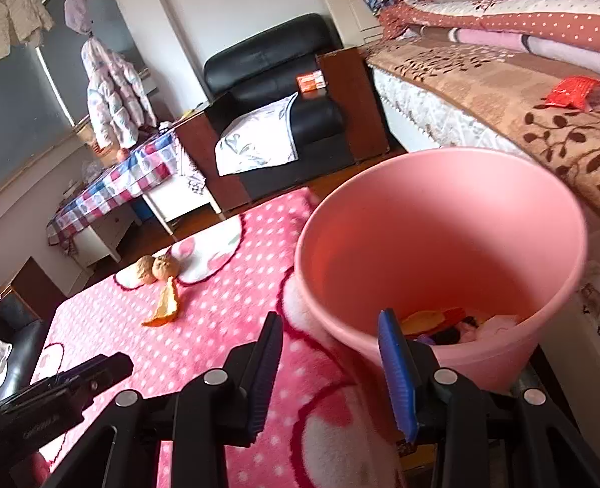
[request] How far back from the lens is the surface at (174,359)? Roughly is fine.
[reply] ~26 centimeters
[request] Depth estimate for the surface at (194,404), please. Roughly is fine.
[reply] ~7 centimeters
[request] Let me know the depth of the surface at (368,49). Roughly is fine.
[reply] ~125 centimeters
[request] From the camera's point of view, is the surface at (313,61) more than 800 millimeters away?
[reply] yes
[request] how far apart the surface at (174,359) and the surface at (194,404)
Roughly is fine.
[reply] ~22 centimeters
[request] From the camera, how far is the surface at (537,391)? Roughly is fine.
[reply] ~6 centimeters
